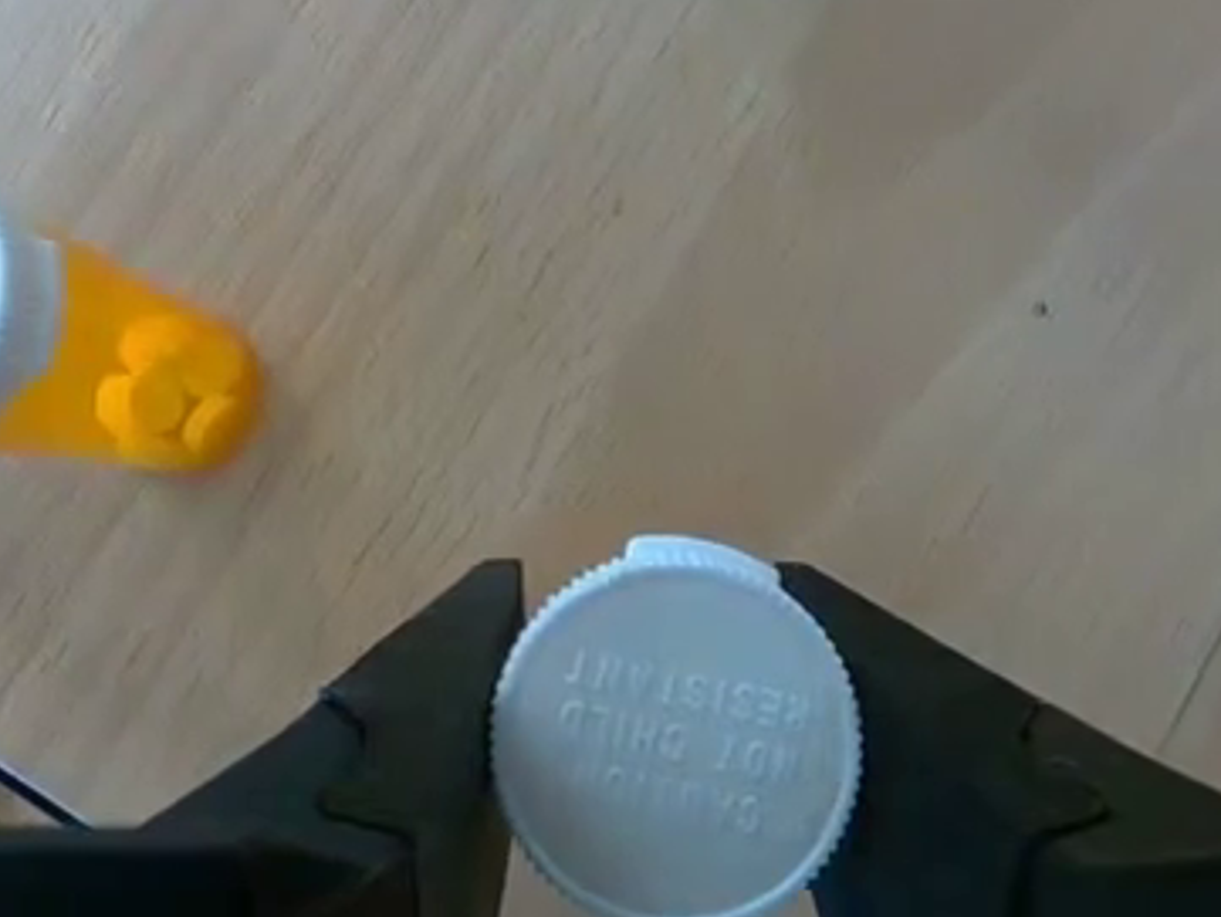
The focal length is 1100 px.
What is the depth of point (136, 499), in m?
0.145
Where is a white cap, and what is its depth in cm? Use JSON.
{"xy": [678, 732], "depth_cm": 7.6}
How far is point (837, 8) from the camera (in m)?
0.142
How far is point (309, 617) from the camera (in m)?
0.141
